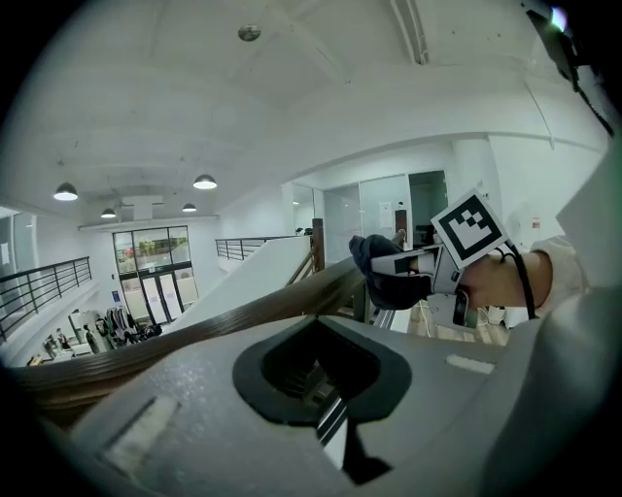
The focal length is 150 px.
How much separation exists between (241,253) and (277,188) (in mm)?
2672

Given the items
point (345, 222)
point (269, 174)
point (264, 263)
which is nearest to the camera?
point (264, 263)

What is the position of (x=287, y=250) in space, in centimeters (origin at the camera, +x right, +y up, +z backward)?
(-37.0, -8.6, -207.2)

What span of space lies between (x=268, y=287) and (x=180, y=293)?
6.736 m

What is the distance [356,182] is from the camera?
143.28 inches

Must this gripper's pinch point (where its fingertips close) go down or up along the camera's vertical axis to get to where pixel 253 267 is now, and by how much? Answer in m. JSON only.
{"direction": "down", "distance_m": 0.215}

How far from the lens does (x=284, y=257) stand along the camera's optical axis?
2.025 m

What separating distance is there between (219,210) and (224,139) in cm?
364.0

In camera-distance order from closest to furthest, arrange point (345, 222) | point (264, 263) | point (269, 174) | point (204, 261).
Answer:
1. point (264, 263)
2. point (269, 174)
3. point (345, 222)
4. point (204, 261)

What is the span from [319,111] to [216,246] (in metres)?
7.019

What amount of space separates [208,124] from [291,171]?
2098 mm

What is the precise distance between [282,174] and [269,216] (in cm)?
121.6

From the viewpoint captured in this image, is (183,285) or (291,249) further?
(183,285)

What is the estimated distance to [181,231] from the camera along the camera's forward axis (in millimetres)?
5329

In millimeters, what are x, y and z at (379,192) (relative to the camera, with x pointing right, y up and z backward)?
(1669, 1318, -3398)

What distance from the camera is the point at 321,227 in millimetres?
2501

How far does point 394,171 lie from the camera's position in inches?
118.25

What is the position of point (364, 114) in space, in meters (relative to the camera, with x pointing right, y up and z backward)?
(0.717, 1.816, -1.566)

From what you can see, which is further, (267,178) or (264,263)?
(267,178)

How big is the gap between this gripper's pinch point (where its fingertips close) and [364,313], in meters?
0.360

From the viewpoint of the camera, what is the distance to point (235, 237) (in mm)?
5071

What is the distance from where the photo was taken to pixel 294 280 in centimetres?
213.2

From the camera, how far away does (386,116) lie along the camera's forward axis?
4.647 ft

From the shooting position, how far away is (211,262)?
6.293 metres

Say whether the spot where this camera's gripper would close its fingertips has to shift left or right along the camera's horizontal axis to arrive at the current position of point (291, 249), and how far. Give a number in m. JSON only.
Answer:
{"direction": "left", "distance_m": 0.329}

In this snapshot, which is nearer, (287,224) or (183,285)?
(287,224)

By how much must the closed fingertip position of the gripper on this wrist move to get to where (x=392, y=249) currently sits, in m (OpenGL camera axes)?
(0.124, 0.045, -0.118)
